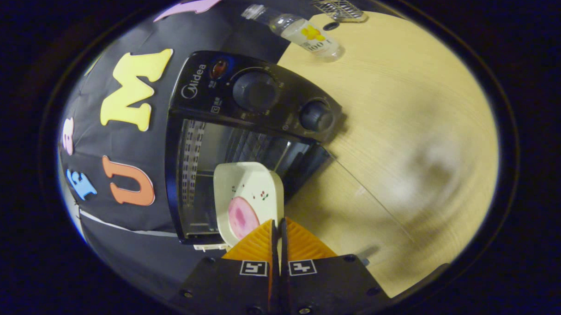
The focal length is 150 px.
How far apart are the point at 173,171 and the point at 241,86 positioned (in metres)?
0.111

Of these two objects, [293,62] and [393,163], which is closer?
[393,163]

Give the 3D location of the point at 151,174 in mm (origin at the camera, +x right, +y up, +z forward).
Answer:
(-563, -75, 457)

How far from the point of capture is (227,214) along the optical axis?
23.2 cm

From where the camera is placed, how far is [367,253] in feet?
0.420

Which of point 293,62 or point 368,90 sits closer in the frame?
point 368,90

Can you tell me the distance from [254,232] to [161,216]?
2.888 ft

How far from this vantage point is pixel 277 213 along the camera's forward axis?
132mm

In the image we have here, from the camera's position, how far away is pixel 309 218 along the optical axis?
22.1cm

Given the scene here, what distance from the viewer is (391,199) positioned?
0.129 meters

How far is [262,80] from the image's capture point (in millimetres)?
92

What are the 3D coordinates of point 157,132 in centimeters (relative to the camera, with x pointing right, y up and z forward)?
(-44.0, 10.8, 38.7)

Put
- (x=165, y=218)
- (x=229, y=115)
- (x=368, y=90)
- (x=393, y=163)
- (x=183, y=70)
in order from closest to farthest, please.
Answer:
1. (x=183, y=70)
2. (x=229, y=115)
3. (x=393, y=163)
4. (x=368, y=90)
5. (x=165, y=218)

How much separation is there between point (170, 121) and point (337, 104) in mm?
174

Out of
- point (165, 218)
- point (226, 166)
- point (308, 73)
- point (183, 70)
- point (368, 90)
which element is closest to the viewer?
point (183, 70)

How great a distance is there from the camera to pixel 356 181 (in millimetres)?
171

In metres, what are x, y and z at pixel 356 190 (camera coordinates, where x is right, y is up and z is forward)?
(0.099, -0.047, 0.169)

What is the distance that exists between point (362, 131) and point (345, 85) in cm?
9.3

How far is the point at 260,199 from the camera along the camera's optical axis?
17.0cm

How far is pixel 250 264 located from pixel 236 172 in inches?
6.39

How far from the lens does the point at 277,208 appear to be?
0.434ft

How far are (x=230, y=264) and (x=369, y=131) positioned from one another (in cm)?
20.7

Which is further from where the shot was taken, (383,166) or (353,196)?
(353,196)
